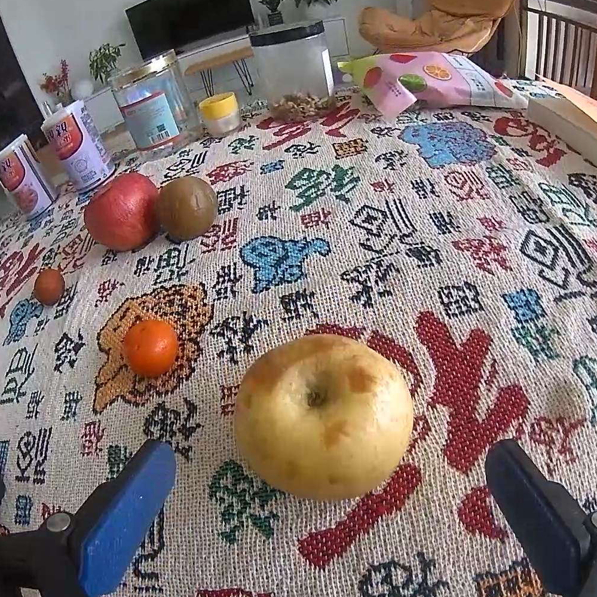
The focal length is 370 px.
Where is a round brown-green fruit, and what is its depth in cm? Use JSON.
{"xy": [324, 411], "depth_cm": 11.8}
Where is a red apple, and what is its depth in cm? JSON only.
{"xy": [121, 211], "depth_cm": 23.9}
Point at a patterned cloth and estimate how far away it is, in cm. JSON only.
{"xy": [553, 317], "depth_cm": 17.8}
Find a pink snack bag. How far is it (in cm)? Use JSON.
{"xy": [437, 79], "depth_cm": 31.3}
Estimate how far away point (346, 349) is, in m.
0.130
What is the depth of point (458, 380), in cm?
16.8
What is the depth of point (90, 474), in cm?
16.5
